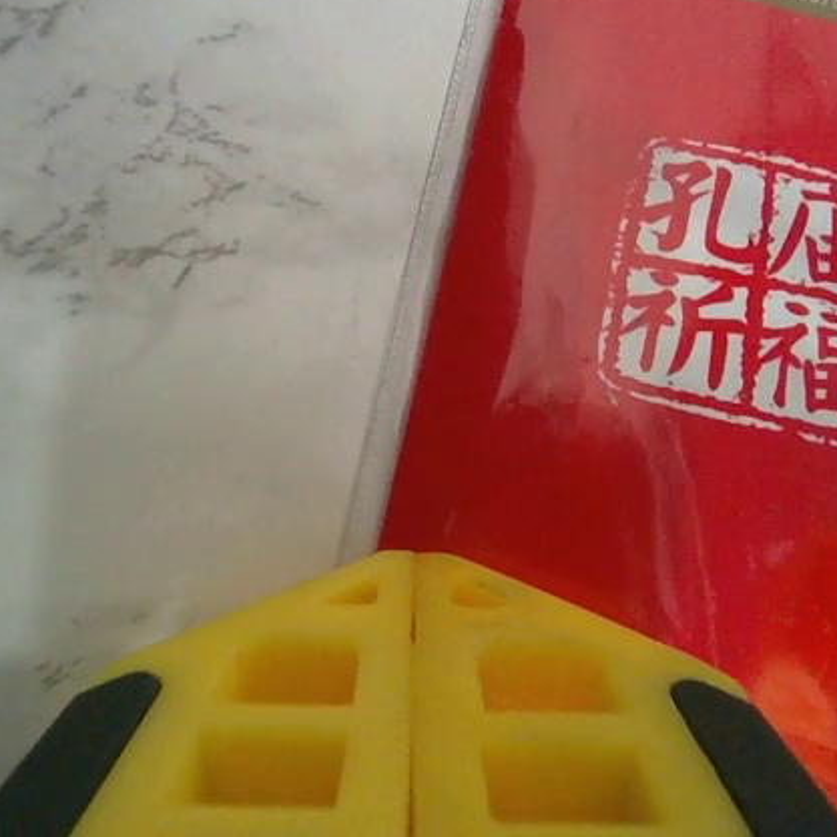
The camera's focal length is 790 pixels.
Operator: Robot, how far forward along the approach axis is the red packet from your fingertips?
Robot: It's 0.057 m.
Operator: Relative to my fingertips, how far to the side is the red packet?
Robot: Best guess: 0.052 m right.
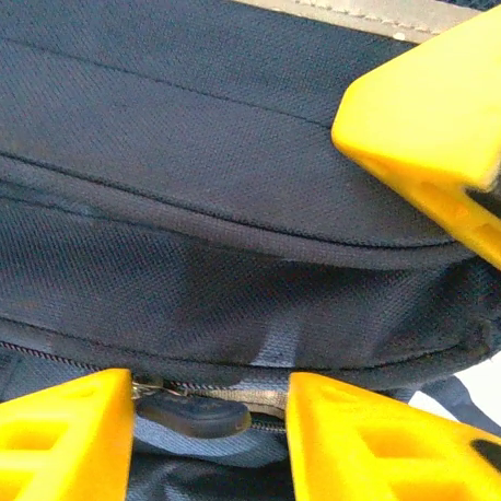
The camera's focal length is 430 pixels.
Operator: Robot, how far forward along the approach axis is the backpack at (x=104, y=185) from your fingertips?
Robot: It's 0.013 m.
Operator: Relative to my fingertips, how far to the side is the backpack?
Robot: Best guess: 0.022 m left.
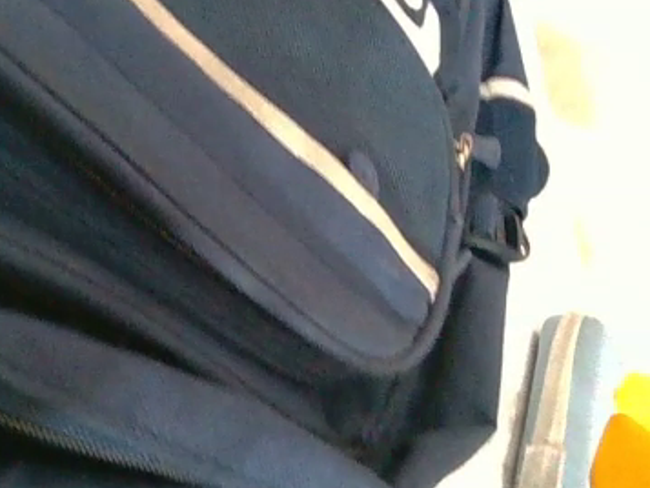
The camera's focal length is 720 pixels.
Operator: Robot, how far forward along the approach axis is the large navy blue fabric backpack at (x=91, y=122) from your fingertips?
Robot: It's 0.066 m.
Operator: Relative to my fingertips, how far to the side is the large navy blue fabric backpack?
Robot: Best guess: 0.030 m left.
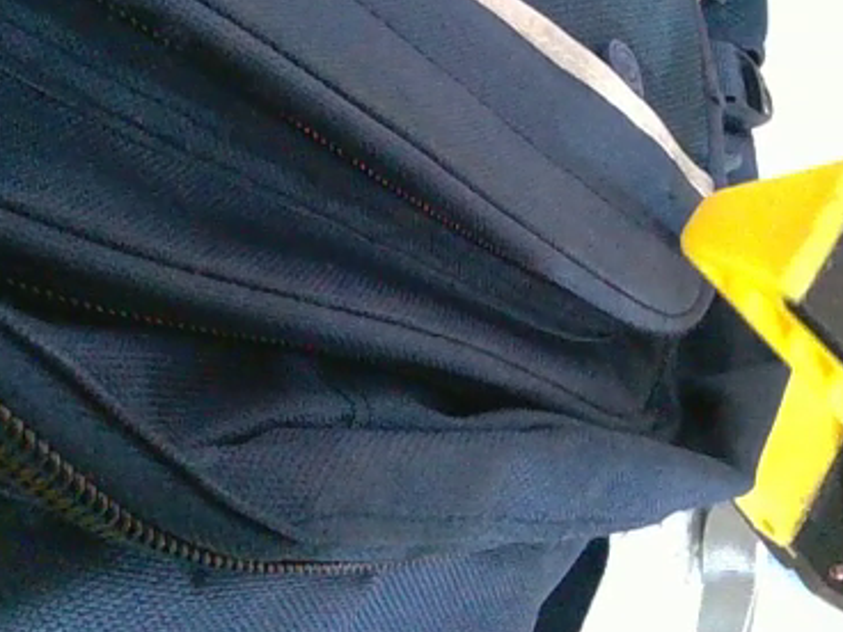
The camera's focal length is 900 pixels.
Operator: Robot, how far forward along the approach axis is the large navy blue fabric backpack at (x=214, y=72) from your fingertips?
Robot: It's 0.038 m.
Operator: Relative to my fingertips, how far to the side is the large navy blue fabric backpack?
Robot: Best guess: 0.025 m left.
